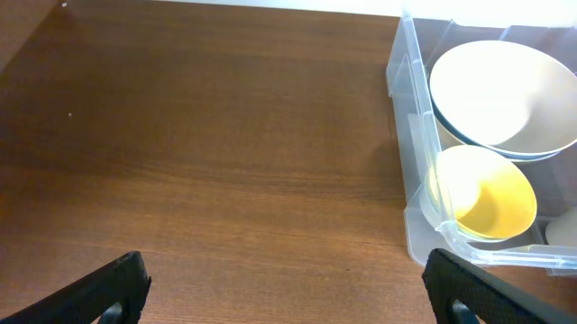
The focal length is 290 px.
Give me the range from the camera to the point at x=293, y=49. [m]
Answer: approx. 0.559 m
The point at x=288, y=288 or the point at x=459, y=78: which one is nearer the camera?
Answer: the point at x=288, y=288
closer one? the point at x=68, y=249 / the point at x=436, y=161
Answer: the point at x=436, y=161
